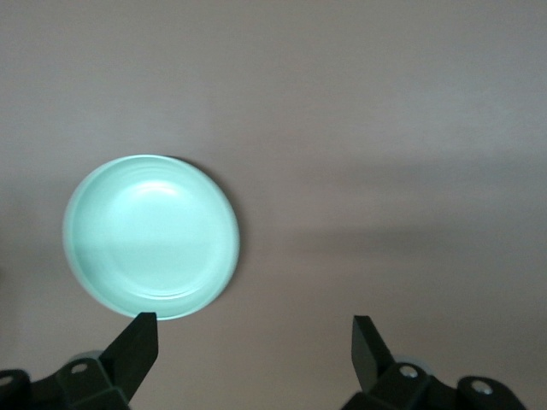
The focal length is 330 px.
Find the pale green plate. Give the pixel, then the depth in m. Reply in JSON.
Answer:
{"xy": [152, 237], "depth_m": 0.406}

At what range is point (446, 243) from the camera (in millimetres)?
411

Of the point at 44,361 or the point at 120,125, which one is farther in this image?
the point at 44,361

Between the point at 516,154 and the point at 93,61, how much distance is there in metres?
0.507

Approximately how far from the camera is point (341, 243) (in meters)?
0.411

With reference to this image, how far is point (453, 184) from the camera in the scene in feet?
1.308

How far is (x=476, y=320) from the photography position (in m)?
0.429

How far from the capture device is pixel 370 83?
0.379 m

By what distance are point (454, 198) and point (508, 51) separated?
175mm

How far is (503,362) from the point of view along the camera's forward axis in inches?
17.28

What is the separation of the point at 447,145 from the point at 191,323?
38.7cm

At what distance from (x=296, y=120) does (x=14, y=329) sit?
1.481ft

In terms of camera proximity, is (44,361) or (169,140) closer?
(169,140)

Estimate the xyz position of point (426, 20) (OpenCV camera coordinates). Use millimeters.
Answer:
(168, -211, 367)

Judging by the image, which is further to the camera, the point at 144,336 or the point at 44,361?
the point at 44,361

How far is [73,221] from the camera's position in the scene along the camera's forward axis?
0.384m

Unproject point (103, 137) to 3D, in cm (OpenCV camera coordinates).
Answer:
(-20.4, -8.5, 38.9)

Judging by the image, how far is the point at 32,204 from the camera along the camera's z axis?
40.3 centimetres
